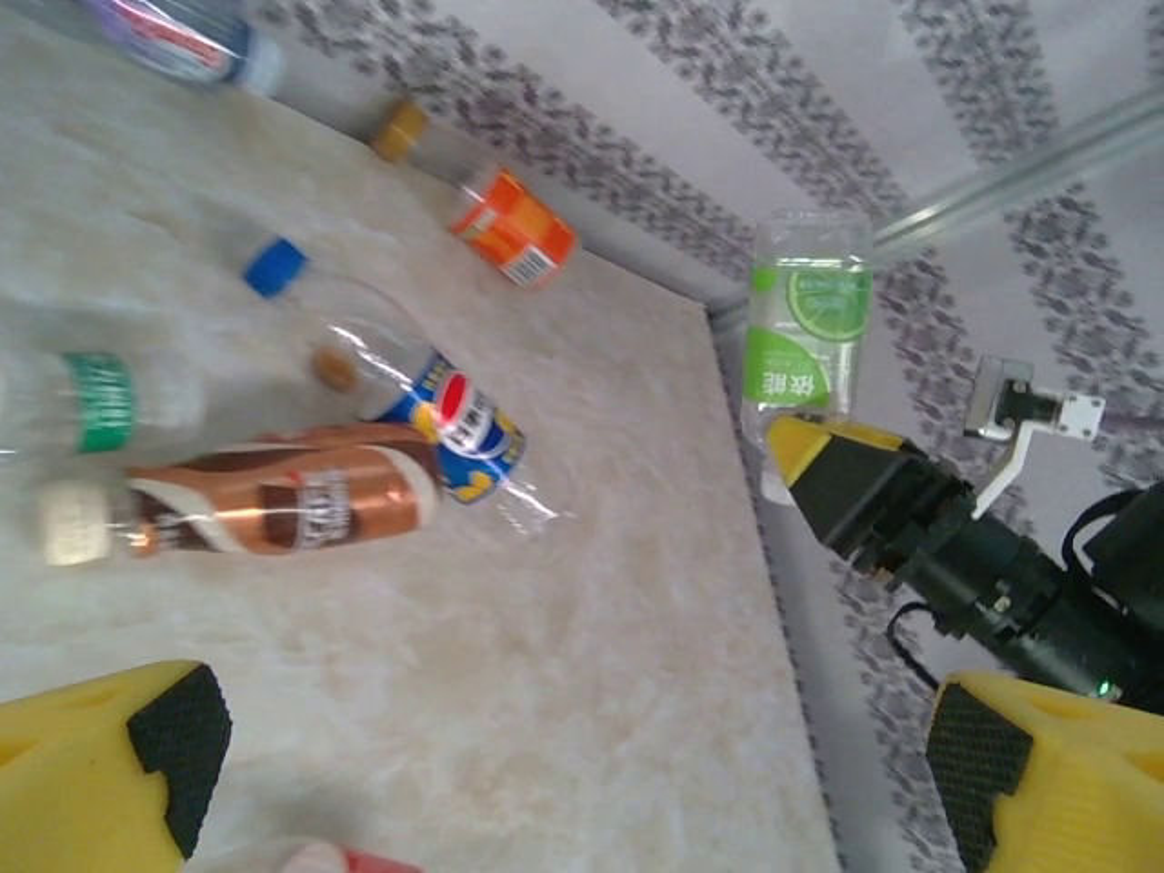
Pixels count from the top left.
table position in the image = (601,637)
range to the brown bottle located at (275,515) = 305 mm.
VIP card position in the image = Not in the image.
